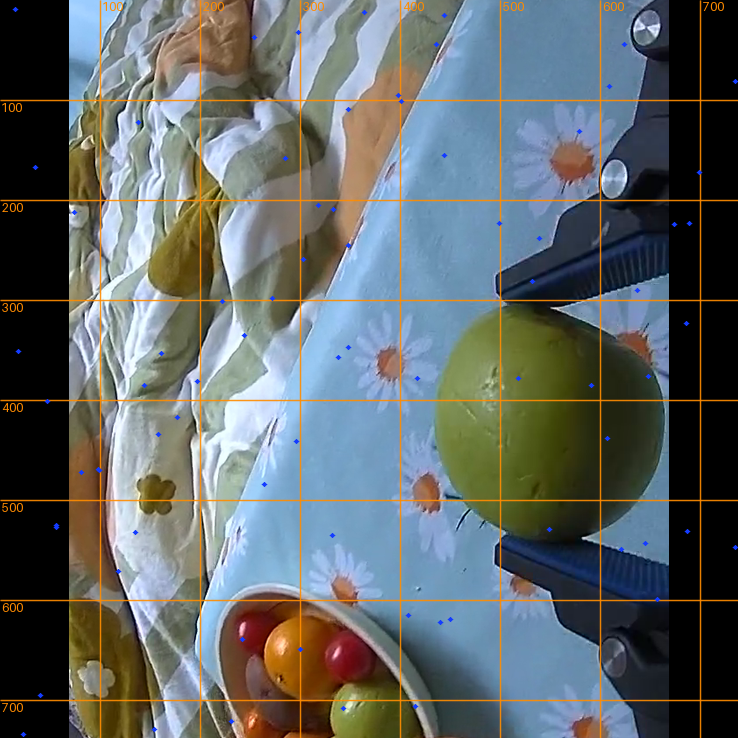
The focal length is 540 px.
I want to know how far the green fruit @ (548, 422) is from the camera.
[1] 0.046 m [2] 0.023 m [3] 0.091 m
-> [3]
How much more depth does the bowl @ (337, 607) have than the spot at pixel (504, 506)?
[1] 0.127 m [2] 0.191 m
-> [2]
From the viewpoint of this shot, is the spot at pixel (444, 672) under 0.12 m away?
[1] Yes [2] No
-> [2]
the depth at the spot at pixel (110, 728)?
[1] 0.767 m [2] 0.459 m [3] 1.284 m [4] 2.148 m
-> [1]
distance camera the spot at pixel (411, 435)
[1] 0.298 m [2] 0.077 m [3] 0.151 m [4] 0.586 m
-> [1]
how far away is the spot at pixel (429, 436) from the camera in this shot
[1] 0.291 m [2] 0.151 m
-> [1]
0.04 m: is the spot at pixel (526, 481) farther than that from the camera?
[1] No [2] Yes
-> [2]
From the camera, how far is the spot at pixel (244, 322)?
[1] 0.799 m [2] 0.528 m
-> [2]
